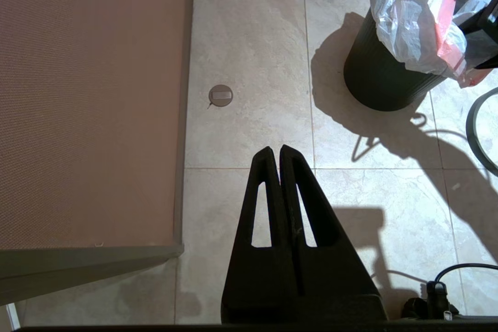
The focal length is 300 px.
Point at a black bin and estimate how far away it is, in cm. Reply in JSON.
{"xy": [379, 78], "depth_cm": 64.7}
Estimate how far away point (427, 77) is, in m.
0.579
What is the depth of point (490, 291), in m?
0.639
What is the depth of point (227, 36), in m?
0.821
